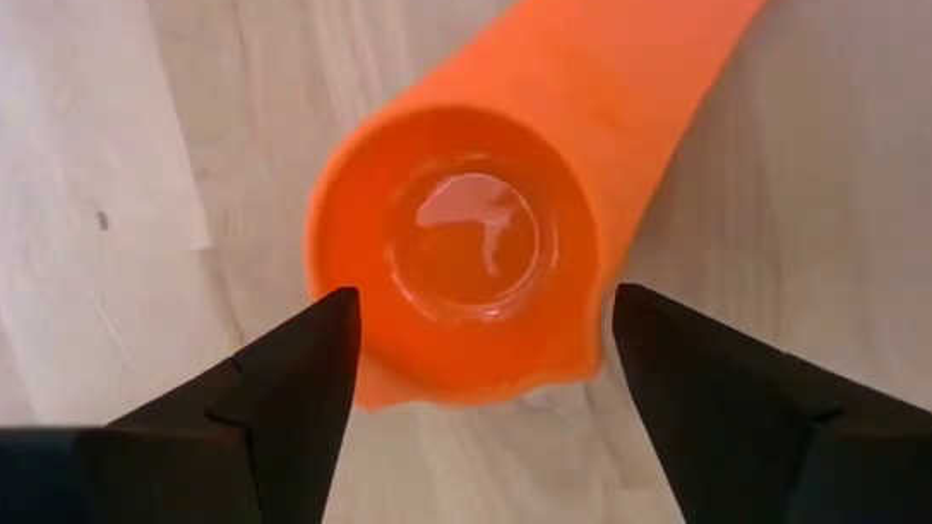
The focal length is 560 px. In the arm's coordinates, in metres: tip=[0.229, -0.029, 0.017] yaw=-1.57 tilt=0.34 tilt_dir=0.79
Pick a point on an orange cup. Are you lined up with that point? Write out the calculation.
Orange cup: pixel (463, 257)
Where the gripper would land: (505, 294)
Error right in the image ≈ -0.010 m
Error up in the image ≈ 0.008 m
Image right, in the arm's axes = (cos(yaw), sin(yaw)) = (cos(-1.57), sin(-1.57)) = (0.001, -1.000)
Image up, in the arm's axes = (-sin(yaw), cos(yaw)) = (1.000, 0.001)
Move = error right × image right + error up × image up = -0.010 × (0.001, -1.000) + 0.008 × (1.000, 0.001) = (0.008, 0.010) m
Goal = tip + move = (0.229, -0.029) + (0.008, 0.010) = (0.237, -0.019) m
Distance to move = √(0.008² + 0.010²) = 0.013 m
Lined up (within 0.02 m)? 0.013 < 0.02, so yes
